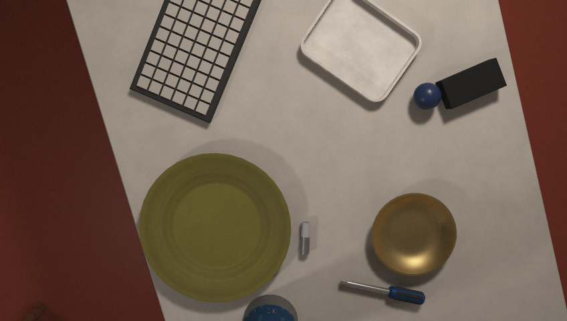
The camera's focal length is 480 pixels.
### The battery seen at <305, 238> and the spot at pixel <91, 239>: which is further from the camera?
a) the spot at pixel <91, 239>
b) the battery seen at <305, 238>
a

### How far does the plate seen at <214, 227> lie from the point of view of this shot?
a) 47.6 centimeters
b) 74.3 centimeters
b

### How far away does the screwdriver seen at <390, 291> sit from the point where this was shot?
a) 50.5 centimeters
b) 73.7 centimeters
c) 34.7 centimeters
b

